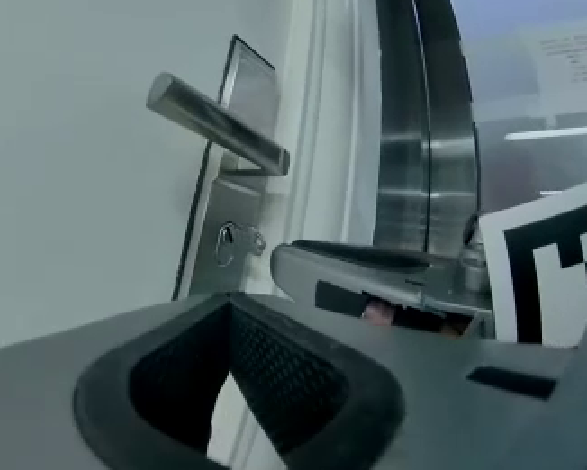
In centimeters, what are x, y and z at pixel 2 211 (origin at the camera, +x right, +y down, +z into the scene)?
(-16.1, -0.3, 10.0)

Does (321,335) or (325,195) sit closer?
(321,335)

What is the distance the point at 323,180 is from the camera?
0.312 metres

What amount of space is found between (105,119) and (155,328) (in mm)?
147

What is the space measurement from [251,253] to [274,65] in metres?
0.216

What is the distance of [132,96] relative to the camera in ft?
0.500

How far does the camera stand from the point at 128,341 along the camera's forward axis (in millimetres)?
71

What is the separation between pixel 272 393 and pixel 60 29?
230 millimetres

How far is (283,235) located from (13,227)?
226 millimetres

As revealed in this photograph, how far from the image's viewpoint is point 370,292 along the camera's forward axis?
0.131 m

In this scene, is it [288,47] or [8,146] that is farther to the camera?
[288,47]

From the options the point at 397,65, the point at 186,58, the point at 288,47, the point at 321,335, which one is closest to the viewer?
the point at 321,335

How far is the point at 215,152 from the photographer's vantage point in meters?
0.218

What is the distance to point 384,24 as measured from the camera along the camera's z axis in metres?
0.557

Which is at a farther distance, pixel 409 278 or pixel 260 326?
pixel 409 278

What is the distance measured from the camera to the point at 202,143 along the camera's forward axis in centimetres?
21.2

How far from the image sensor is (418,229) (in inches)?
21.95

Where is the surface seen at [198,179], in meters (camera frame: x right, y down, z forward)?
(-0.079, -0.046, 0.215)

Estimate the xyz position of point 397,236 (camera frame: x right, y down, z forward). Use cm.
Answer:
(20.1, 0.8, 54.6)

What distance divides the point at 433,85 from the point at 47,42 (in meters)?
0.724

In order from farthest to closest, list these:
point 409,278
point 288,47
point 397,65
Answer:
point 397,65
point 288,47
point 409,278

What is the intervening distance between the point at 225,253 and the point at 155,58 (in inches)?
6.96

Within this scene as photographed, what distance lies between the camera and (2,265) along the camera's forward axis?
10.5 centimetres
